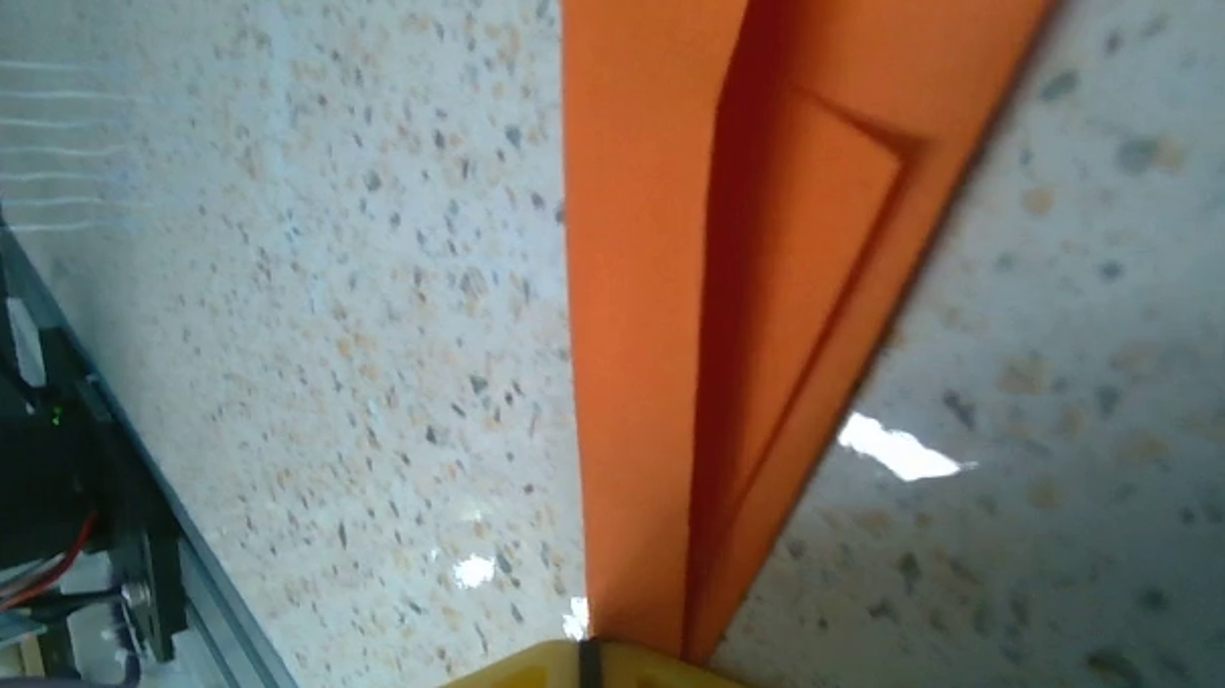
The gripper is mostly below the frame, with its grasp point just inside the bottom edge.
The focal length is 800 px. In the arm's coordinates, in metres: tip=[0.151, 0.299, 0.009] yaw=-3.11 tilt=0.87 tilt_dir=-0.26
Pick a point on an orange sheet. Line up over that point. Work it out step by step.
Orange sheet: pixel (790, 65)
Where the gripper would land: (620, 667)
Offset right in the image ~ 0.023 m
Offset up in the image ~ 0.065 m
Image right, in the arm's axes = (cos(yaw), sin(yaw)) = (cos(-3.11), sin(-3.11)) = (-1.000, -0.032)
Image up, in the arm's axes = (-sin(yaw), cos(yaw)) = (0.032, -1.000)
Move = offset right * image right + offset up * image up = 0.023 * (-1.000, -0.032) + 0.065 * (0.032, -1.000) = (-0.021, -0.066) m
Goal = tip + move = (0.151, 0.299) + (-0.021, -0.066) = (0.130, 0.233) m
Length of the move = sqrt((-0.021)**2 + (-0.066)**2) = 0.069 m
Lined up before the move (within 0.02 m)? 0.069 >= 0.02, so no
